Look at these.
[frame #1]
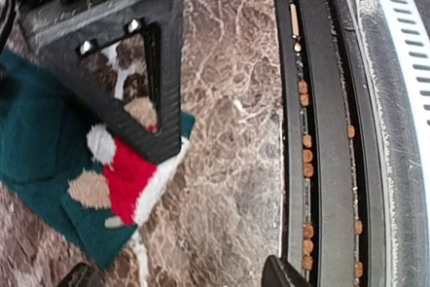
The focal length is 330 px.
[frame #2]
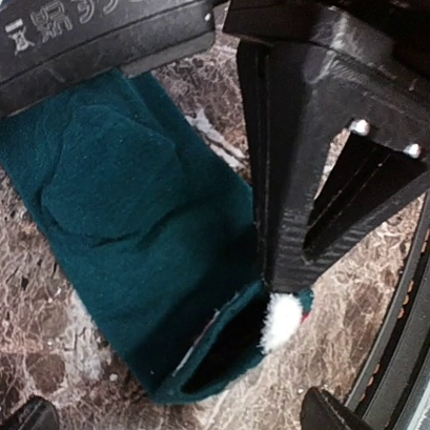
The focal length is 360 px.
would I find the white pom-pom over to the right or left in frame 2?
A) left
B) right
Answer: B)
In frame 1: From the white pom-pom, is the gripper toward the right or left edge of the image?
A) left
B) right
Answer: B)
